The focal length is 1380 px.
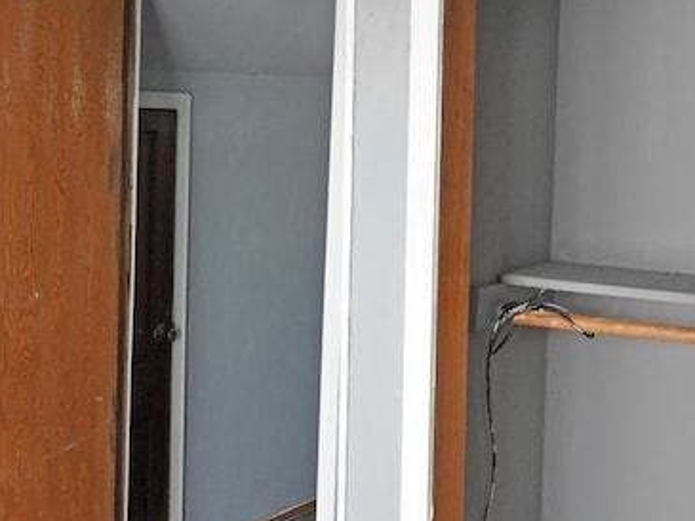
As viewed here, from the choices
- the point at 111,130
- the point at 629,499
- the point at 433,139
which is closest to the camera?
the point at 433,139

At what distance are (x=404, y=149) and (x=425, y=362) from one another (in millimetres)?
392

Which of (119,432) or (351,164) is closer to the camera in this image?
(351,164)

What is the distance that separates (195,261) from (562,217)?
6.10 ft

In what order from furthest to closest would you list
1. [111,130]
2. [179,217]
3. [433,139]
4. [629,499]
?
[179,217], [111,130], [629,499], [433,139]

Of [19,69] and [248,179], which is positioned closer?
[19,69]

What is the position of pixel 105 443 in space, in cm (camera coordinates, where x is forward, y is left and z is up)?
(367, 64, -49)

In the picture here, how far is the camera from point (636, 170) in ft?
9.61

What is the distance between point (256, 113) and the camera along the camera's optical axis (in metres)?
4.73

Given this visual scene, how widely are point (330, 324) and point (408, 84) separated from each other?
1.07 metres

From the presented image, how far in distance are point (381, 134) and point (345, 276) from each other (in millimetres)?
277

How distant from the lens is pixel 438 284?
2.55 meters

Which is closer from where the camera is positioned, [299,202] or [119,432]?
[119,432]

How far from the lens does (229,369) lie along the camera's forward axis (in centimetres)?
479

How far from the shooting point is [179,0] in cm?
400

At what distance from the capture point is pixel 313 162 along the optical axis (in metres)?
4.96

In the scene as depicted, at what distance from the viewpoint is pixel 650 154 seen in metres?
2.91

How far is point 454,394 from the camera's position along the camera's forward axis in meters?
2.60

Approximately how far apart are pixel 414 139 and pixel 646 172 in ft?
2.13

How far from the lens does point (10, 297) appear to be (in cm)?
325

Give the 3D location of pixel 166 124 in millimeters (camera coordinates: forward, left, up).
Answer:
(4442, 583, 439)

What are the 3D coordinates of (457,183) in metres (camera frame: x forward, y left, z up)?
(2.57, -0.20, 0.14)

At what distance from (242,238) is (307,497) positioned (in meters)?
1.13
